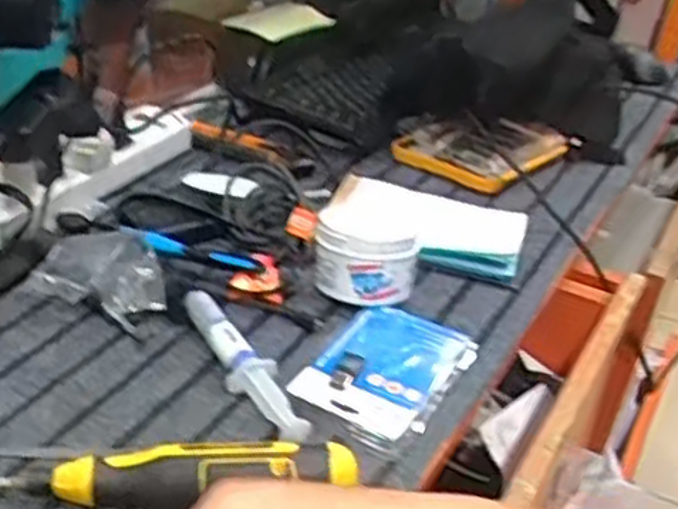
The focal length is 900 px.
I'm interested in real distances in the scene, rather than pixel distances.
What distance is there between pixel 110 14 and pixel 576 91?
549mm

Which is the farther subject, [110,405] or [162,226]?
[162,226]

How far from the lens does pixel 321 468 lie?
491 mm

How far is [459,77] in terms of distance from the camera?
915 millimetres

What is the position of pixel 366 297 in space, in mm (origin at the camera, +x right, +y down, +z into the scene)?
(20, 32, 667)

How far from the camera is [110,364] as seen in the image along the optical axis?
0.598 m

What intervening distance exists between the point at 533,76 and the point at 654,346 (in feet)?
2.450

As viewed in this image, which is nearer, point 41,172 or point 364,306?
point 364,306

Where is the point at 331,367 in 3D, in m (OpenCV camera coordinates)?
(-0.005, 0.076, 0.607)

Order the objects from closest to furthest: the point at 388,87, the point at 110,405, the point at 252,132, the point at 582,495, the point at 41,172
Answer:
1. the point at 110,405
2. the point at 41,172
3. the point at 252,132
4. the point at 388,87
5. the point at 582,495

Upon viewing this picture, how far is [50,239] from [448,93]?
1.532 feet

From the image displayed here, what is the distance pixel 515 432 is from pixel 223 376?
0.267 m

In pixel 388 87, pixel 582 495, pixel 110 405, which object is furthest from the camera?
pixel 582 495

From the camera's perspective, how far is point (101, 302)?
0.627 metres

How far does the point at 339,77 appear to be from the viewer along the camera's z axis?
1025mm

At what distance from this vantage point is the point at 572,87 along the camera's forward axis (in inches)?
38.21

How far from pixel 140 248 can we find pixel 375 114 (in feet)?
1.220

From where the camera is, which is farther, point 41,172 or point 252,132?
point 252,132

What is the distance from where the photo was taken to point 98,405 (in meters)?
0.560

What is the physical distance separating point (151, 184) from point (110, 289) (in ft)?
0.705

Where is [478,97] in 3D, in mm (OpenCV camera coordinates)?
(143, -162, 951)

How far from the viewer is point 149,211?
73.6cm

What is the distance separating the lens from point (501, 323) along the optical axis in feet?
2.277
